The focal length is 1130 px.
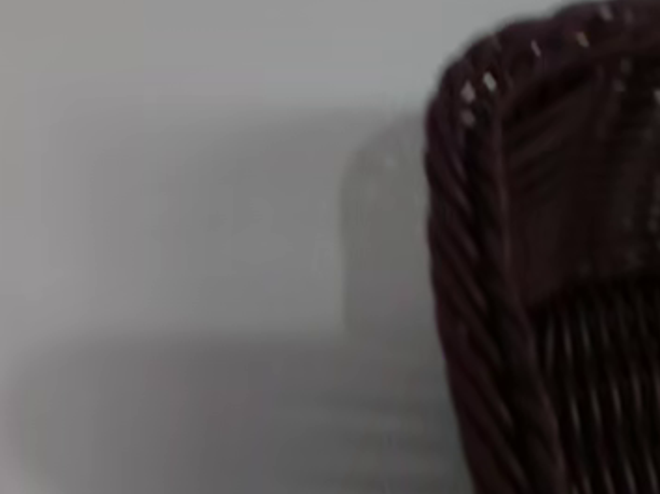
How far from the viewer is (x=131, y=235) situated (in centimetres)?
34.4

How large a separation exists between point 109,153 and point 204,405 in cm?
8.7

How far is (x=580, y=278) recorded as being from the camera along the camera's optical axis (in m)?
0.36

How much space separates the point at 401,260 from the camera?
13.86 inches

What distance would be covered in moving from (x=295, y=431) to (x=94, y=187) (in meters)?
0.10

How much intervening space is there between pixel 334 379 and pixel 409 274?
42mm

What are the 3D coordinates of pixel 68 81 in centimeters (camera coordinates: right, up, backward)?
(-8.3, 5.3, -36.5)

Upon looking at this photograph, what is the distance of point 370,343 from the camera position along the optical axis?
0.34m

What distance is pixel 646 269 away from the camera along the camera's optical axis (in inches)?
14.29

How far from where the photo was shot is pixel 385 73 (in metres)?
0.38

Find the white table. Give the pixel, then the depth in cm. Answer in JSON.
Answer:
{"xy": [64, 73], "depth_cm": 36.6}

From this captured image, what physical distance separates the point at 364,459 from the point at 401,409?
1.9 cm

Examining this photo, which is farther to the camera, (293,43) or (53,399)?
(293,43)

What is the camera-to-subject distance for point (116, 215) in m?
0.35

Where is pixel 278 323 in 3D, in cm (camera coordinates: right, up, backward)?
(-1.5, -2.3, -33.8)

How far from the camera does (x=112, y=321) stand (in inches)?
13.05
